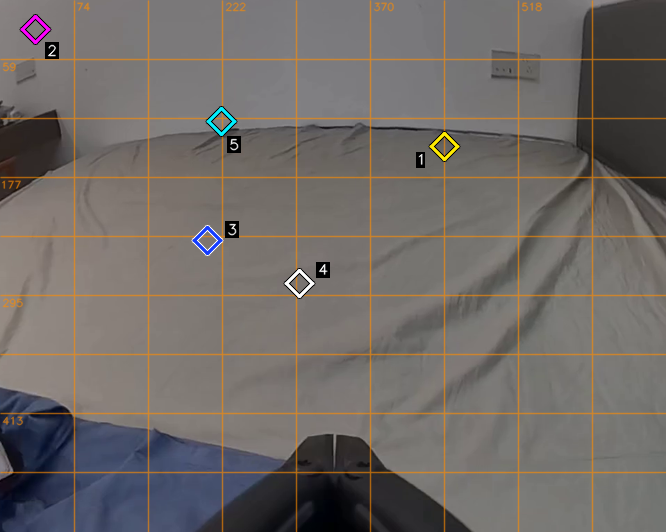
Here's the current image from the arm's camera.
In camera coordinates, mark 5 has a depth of 1.46 m.
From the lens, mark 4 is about 0.49 m away.
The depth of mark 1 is 1.10 m.
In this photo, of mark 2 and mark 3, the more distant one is mark 2.
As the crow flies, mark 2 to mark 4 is 1.98 m.
